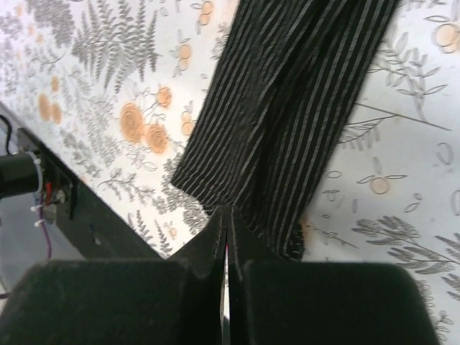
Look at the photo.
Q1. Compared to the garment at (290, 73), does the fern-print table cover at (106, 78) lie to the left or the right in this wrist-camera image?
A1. Left

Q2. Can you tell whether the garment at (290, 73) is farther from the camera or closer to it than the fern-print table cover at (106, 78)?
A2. Closer

